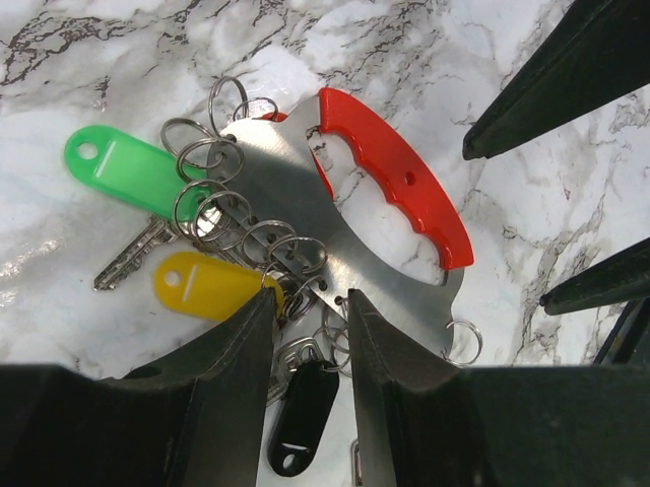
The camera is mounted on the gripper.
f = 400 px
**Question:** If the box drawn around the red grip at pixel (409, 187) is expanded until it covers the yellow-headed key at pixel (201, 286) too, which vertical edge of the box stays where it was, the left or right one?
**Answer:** right

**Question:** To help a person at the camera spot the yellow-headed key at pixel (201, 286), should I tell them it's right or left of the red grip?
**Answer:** left

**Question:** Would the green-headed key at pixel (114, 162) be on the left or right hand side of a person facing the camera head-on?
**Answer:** right

